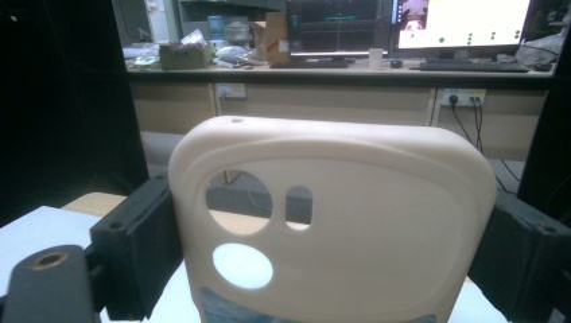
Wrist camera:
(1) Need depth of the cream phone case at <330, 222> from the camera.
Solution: 7.4 centimetres
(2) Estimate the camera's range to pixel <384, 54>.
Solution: 171.3 centimetres
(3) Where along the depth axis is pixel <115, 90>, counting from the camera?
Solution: 131.5 centimetres
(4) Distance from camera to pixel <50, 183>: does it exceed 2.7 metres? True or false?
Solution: false
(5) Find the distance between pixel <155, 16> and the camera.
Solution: 478.7 centimetres
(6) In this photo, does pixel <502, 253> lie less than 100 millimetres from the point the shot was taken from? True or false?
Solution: true
